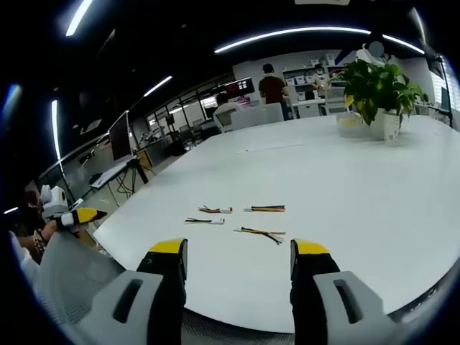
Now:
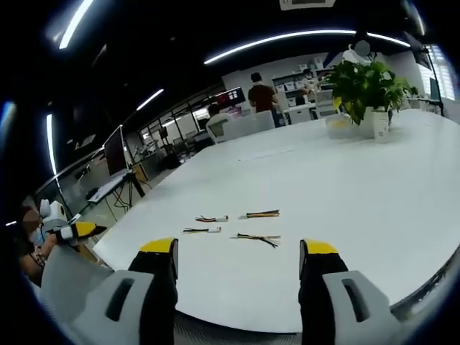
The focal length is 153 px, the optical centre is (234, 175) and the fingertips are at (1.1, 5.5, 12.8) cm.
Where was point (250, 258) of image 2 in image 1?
[253, 253]
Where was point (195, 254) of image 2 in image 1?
[198, 246]
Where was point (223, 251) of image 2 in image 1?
[227, 244]
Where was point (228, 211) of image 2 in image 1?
[233, 203]
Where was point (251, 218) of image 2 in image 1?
[255, 212]
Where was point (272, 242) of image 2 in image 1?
[276, 238]
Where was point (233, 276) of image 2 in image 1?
[234, 271]
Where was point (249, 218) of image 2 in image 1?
[253, 211]
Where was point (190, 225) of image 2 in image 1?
[192, 215]
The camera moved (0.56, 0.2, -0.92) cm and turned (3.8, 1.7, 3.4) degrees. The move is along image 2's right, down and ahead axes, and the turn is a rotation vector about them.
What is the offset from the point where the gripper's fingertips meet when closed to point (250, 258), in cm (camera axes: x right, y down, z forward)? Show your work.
In image 1: (253, 253)
Lens distortion: too large to triangulate
Depth ≈ 21.2 cm
Right of the camera ≈ 2.4 cm
Down from the camera ≈ 13.0 cm
From the fingertips = (right, down, depth) - fingertips = (2.4, 13.0, 21.2) - (1.1, 5.5, 12.8) = (1.3, 7.5, 8.4) cm
Would the fingertips close on that exact spot? no
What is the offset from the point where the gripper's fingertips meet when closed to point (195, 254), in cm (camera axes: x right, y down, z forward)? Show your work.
In image 1: (198, 246)
Lens distortion: too large to triangulate
Depth ≈ 25.3 cm
Right of the camera ≈ -7.5 cm
Down from the camera ≈ 14.9 cm
From the fingertips = (right, down, depth) - fingertips = (-7.5, 14.9, 25.3) - (1.1, 5.5, 12.8) = (-8.6, 9.4, 12.5) cm
Would the fingertips close on that exact spot? no
